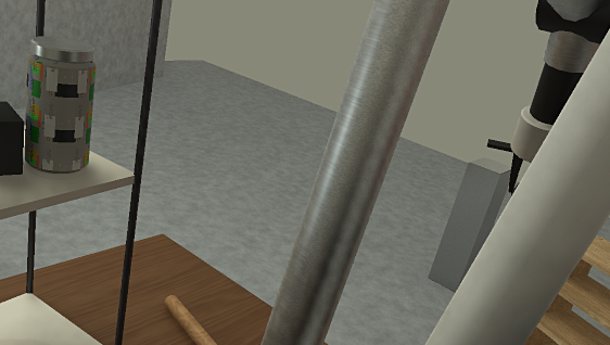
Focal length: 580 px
Tell me how far into the scene the spot at (74, 326) sits, measured from the camera. In cm, please. A rough figure will do. Format: JSON
=> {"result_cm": 86}
What's the camera depth reading for the jar seen at (59, 104)? In cm, please. A rough figure will do. Format: JSON
=> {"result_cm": 64}
Can you estimate how far the jar seen at (59, 104) is from the spot at (491, 209)? In cm, please. A rough figure will do. Format: JSON
=> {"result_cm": 244}
depth check: the spot at (98, 321) vs the spot at (491, 209), which is farther
Format: JSON
=> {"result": "spot at (491, 209)"}
Need the closer of the spot at (496, 177) and the spot at (68, 54) to the camera. Format: JSON
=> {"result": "spot at (68, 54)"}
Let me know the depth of the spot at (538, 4). In cm, please. A rough figure will do. Format: JSON
=> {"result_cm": 70}
how far away is the spot at (66, 273) from the camera in this shot
In cm, please. A rough figure will do. Format: JSON
=> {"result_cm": 100}
Now find how far the spot at (68, 54) is from the spot at (98, 321). In cm, please. A rough figure will do. Format: JSON
=> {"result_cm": 46}
